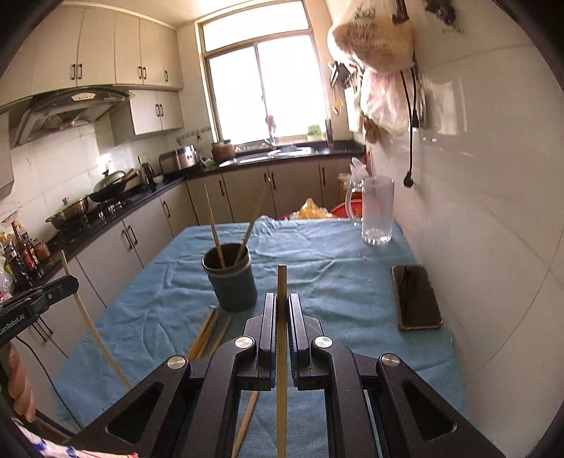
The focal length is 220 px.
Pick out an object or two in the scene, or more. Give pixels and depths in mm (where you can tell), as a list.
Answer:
- glass mug (377, 211)
- black phone (416, 298): 312 mm

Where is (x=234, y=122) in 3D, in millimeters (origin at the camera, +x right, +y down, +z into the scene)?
(-450, -1251, 1949)

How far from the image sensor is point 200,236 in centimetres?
66.7

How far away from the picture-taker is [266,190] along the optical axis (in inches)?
62.78

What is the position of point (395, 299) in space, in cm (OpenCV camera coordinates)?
(20.6, 9.9, 33.4)

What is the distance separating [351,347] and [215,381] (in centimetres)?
27.5

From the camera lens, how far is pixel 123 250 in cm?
103.3

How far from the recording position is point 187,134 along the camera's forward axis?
195.5 cm

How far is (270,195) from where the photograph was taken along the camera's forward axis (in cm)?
160.7

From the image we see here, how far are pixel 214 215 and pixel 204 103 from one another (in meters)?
1.21

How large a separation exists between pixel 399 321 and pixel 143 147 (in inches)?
93.17

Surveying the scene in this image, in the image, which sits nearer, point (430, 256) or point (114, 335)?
point (114, 335)

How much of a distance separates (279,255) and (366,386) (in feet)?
1.49

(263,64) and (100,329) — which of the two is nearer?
(100,329)

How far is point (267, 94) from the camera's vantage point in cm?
174.5

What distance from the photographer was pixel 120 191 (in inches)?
46.52

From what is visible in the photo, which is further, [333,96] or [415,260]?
[333,96]

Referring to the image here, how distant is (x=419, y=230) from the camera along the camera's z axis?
60.7 centimetres
